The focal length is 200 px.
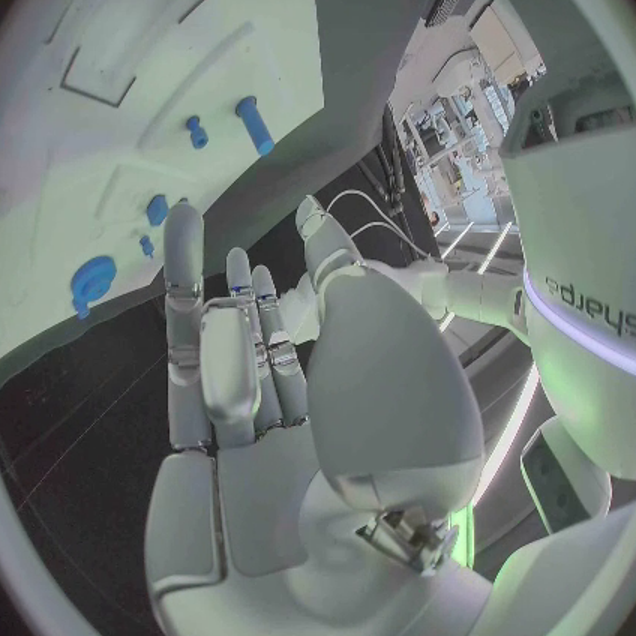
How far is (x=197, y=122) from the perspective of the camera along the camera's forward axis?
0.113 metres

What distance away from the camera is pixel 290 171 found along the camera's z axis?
35.9cm

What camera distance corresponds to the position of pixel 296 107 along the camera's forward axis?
18.8 centimetres

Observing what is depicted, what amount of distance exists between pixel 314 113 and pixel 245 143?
10.4cm

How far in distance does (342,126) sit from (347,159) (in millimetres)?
227

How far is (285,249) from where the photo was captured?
70.8 cm

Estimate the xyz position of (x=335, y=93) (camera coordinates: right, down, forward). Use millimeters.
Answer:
(22, -235, 201)

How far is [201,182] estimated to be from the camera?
0.642ft

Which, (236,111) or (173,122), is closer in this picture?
(173,122)

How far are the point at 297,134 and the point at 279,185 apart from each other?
0.150m

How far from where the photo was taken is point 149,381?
67.2 centimetres

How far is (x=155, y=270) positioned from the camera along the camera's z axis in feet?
0.958

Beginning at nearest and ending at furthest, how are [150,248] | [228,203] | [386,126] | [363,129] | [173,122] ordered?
[173,122], [150,248], [228,203], [363,129], [386,126]

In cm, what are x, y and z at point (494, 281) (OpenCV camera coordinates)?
(37.0, -5.7, 32.6)

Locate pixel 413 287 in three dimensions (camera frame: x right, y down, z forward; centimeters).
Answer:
(20.4, -5.1, 40.3)

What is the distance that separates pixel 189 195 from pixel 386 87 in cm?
33.6

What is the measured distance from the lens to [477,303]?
1.154 feet

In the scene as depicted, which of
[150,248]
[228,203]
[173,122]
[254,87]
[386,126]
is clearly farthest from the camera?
[386,126]

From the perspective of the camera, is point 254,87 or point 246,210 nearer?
point 254,87

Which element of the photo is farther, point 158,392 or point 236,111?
point 158,392

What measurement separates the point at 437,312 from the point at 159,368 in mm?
1046

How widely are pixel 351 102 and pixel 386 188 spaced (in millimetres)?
449

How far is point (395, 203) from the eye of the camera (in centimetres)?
62.7
